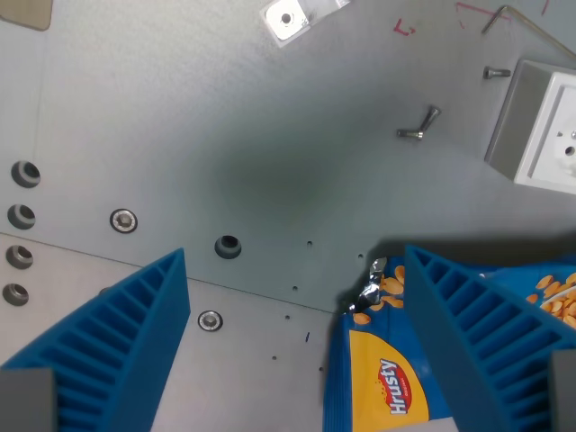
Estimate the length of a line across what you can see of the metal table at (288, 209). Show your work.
Real size ≈ 17.3 cm
Endpoints: (288, 45), (288, 301)
Size in the image = 301 - 45 = 256 px
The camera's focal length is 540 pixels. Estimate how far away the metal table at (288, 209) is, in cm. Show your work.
Depth = focal length * real size / size in the image = 540 * 17.3 / 256 = 36.5 cm
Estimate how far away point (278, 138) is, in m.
0.339
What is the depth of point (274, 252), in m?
0.373
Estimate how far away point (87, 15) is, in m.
0.309
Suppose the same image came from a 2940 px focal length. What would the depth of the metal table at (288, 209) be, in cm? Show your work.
Depth = focal length * real size / size in the image = 2940 * 17.3 / 256 = 198.7 cm
